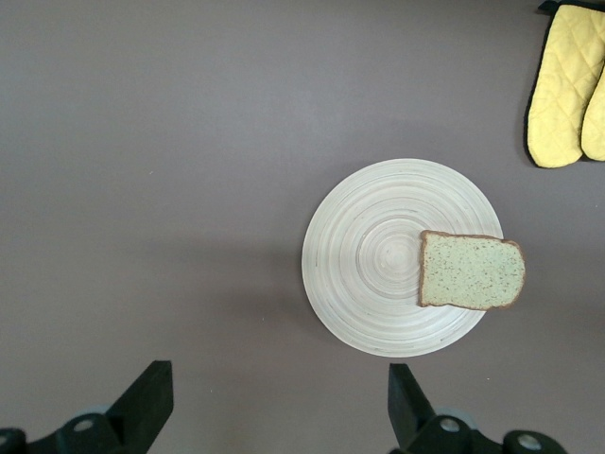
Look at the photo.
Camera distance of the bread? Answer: 528 mm
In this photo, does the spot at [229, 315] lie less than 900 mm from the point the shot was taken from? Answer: yes
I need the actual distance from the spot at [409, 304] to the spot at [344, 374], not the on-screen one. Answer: 157 mm
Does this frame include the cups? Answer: no
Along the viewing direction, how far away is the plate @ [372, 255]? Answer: 561 mm
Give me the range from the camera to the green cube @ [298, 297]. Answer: not in view
